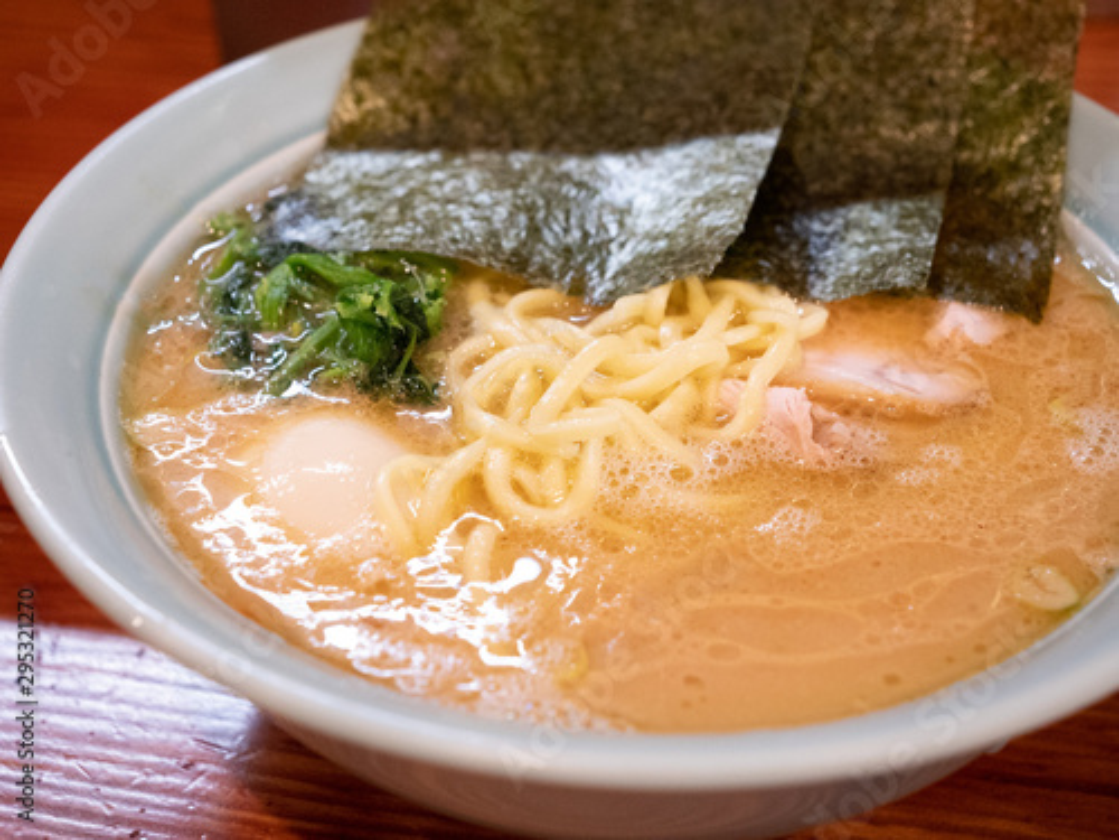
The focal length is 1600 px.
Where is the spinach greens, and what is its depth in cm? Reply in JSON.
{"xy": [321, 312], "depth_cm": 32.8}
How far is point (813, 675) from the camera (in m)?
0.26
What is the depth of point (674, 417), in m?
0.30
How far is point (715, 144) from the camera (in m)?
0.36
